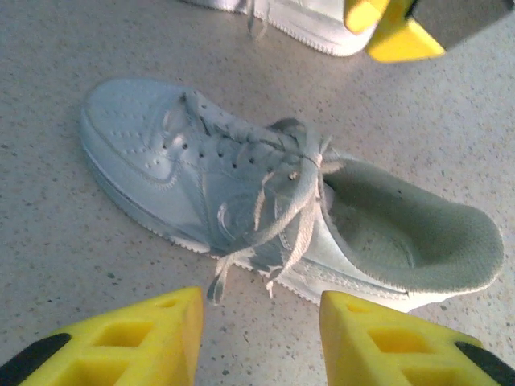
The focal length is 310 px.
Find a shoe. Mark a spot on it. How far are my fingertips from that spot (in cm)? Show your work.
Where the fingertips would meet: pixel (261, 307), depth ~ 9.3 cm
Shoe: pixel (267, 200), depth ~ 16.9 cm
Ahead = object depth - fingertip depth = 16.9 - 9.3 = 7.6 cm
Right of the fingertips ~ 0.4 cm
Down from the fingertips ~ -3.0 cm
Straight-line distance = sqrt(ahead**2 + right**2 + down**2) = sqrt(7.6**2 + 0.4**2 + (-3.0)**2) = 8.2 cm
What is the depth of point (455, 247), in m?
0.162
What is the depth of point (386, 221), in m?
0.212
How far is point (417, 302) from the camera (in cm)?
16.7
